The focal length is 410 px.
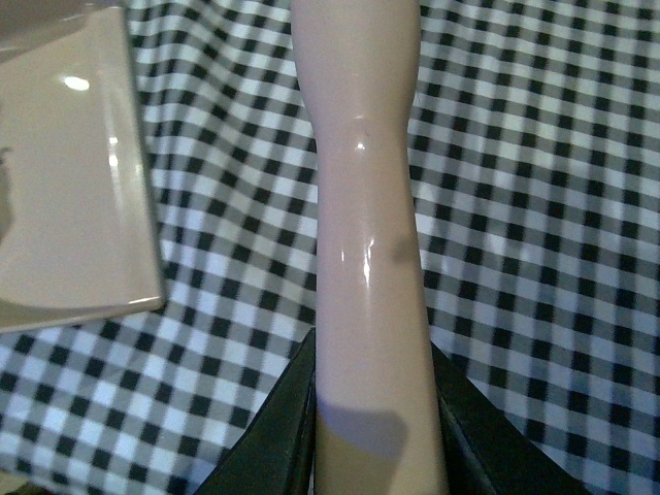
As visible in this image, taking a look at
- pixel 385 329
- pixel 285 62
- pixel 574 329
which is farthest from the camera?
pixel 285 62

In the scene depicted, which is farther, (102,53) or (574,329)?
(102,53)

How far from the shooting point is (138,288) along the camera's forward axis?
0.224 metres

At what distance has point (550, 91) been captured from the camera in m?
0.259

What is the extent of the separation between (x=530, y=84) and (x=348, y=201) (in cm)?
23.1

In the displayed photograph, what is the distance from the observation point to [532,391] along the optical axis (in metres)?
0.209

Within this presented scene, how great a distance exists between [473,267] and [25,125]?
0.287 m

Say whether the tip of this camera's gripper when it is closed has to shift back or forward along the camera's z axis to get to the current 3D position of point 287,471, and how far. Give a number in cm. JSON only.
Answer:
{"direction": "back", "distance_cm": 3.9}

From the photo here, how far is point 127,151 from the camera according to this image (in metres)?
0.249

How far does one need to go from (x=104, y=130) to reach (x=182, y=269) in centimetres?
10.8

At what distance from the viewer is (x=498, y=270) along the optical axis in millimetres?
226

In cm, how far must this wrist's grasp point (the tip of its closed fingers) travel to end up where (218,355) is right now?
13.3

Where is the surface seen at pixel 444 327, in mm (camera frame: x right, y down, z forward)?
(61, 40, 218)

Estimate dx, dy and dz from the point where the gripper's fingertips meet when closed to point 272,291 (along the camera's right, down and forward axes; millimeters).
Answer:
(-38, -2, 116)

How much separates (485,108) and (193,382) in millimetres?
234

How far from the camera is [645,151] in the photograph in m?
0.245

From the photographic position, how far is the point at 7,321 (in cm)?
22.1

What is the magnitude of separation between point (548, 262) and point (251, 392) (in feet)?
0.574

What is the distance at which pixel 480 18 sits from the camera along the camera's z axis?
0.276 m

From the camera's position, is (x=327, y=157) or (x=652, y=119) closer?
(x=327, y=157)

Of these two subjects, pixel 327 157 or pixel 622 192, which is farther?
pixel 622 192

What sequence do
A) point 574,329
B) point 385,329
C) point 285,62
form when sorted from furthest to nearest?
point 285,62 → point 574,329 → point 385,329

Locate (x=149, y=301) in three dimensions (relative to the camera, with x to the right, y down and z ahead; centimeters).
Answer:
(-9.8, 2.7, 22.2)

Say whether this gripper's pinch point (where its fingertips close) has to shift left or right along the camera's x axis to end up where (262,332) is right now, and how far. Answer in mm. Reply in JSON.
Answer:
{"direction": "left", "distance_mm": 43}

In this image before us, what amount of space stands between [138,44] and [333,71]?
0.759 ft

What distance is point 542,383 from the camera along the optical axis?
0.209 m

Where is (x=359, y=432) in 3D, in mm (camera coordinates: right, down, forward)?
(5, 32, 73)
